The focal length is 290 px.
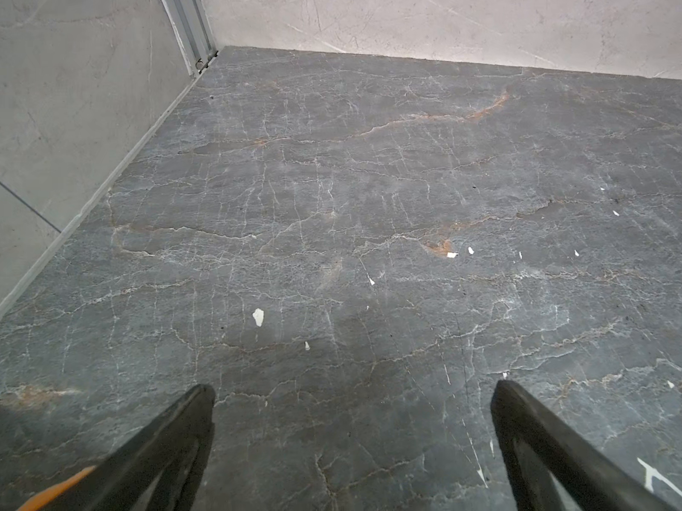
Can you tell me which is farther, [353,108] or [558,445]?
[353,108]

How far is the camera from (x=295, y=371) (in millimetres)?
155

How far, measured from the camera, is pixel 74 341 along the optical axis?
0.167 metres

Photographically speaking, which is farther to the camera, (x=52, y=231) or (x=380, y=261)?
(x=52, y=231)

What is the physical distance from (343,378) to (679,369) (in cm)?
18.0

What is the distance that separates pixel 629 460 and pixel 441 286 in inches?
4.33

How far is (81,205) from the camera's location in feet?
0.920

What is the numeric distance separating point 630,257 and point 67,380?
1.124 ft

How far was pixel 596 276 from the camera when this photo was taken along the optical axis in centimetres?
17.8

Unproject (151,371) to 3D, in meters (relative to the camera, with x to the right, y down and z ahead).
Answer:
(-0.099, 0.057, 0.157)

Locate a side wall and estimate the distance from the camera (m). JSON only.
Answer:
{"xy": [57, 111], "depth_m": 0.250}

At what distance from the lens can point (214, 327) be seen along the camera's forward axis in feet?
0.553

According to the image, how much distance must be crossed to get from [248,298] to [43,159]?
225 millimetres

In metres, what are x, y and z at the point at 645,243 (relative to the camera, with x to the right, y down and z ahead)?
(0.214, -0.008, 0.190)

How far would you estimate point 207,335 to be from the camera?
0.545 ft

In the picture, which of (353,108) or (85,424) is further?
(353,108)

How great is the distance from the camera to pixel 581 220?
7.95 inches

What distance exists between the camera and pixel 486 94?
29.2 cm
